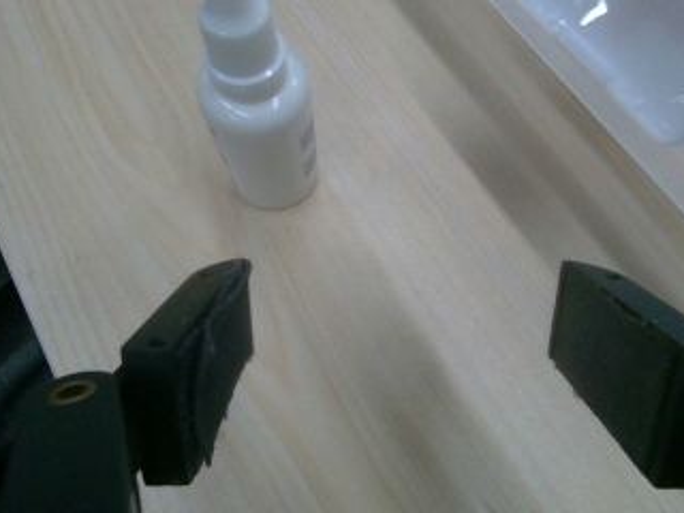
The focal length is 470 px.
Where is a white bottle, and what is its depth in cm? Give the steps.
Location: (253, 80)
Edges: (205, 108), (309, 97)
Size in the image = sqrt((309 - 205)**2 + (108 - 97)**2) = 105 px
Physical size ~ 2.7 cm
Distance = focal length * physical size / size in the image = 470 * 2.7 / 105 = 12.1 cm
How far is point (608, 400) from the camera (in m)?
0.08
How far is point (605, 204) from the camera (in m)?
0.17
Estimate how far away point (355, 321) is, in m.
0.16
